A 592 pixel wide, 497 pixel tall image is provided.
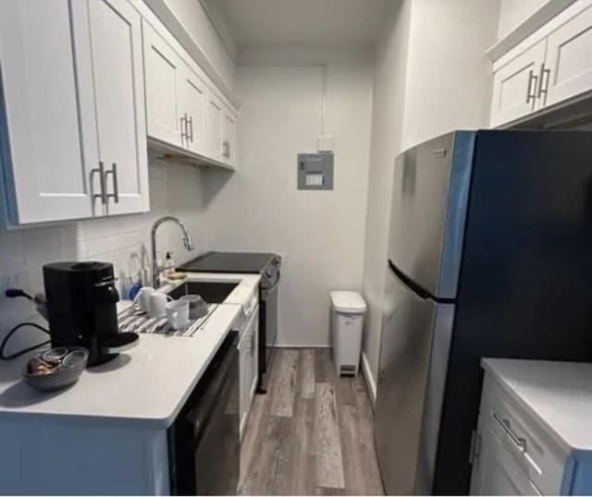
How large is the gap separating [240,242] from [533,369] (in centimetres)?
253

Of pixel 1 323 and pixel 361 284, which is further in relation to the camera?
pixel 361 284

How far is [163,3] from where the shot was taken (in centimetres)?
138

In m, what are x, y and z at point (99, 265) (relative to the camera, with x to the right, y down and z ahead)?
(-0.60, 0.05, 1.08)

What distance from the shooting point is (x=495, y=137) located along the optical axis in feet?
3.63

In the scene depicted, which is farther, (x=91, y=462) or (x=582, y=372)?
(x=582, y=372)

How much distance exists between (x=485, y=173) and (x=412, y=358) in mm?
757

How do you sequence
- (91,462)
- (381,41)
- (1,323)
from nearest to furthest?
1. (91,462)
2. (1,323)
3. (381,41)

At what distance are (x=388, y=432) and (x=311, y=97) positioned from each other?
261cm

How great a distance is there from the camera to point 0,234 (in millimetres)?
1094

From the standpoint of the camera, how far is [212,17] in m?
2.18

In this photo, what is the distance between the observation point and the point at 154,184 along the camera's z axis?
2.20 m

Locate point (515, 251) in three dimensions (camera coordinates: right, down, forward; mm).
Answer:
(734, 11, 1176)

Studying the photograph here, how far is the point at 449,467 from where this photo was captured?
129 centimetres

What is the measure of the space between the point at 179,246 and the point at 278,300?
1139mm

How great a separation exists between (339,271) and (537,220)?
2.19 metres

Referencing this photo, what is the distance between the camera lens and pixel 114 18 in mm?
1148

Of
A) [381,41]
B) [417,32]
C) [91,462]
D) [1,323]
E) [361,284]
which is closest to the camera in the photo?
[91,462]

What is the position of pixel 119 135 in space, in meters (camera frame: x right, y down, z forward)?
(-0.61, -0.39, 1.21)

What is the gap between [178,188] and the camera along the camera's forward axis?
2.59 m

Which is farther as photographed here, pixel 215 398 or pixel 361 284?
pixel 361 284

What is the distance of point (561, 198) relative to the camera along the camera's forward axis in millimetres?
1127

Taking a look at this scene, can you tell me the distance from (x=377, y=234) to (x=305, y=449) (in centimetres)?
151
